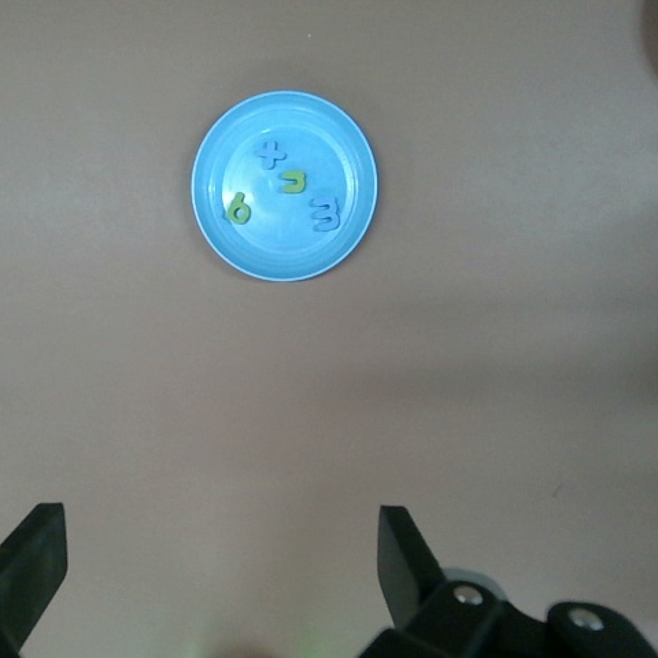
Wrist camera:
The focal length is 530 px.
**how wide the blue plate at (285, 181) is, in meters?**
Approximately 0.199 meters.

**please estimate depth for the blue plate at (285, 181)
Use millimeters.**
The camera is 588 millimeters from the blue plate at (285, 181).

